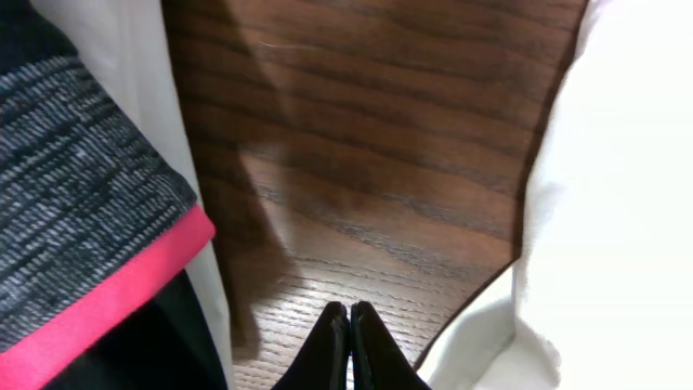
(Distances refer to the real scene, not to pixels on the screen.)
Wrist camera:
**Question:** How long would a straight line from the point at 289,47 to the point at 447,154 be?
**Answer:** ~6.4 centimeters.

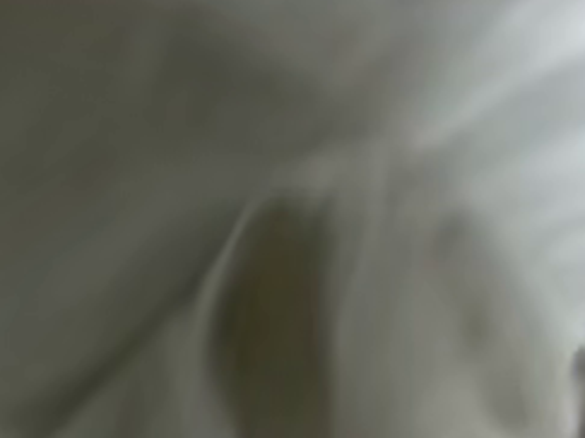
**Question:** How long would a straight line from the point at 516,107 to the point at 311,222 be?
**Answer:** ~3.3 centimeters.

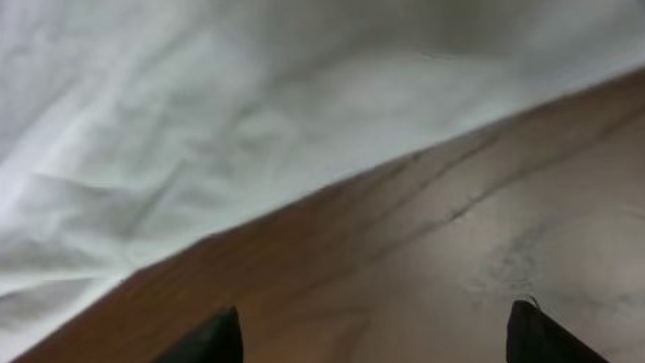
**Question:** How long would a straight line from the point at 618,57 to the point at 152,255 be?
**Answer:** ~18.3 centimeters.

